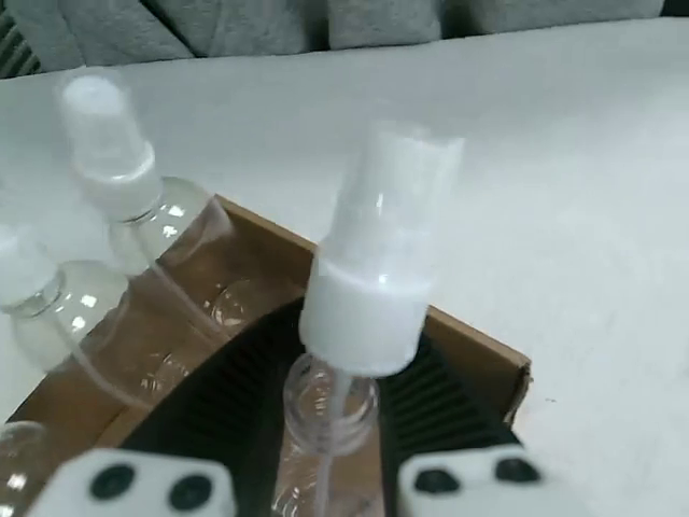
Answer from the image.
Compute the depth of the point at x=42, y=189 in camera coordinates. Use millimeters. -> 356 millimeters.
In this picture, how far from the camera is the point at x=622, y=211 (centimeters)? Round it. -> 25 centimeters.
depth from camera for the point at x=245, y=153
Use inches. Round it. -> 13 inches.
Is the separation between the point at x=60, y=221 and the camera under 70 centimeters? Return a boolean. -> True
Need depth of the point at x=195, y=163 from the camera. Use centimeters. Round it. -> 33 centimeters.
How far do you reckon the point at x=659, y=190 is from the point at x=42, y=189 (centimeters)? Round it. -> 40 centimeters.
